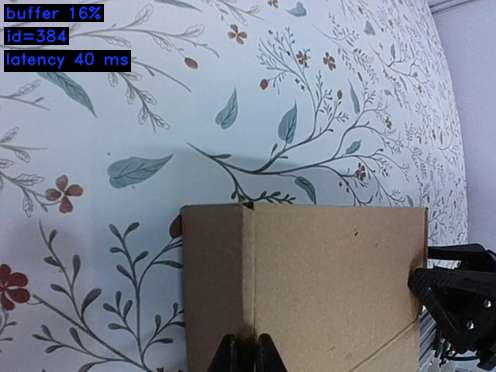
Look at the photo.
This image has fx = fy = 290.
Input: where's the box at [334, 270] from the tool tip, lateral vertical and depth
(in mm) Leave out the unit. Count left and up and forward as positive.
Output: [-38, 7, 34]
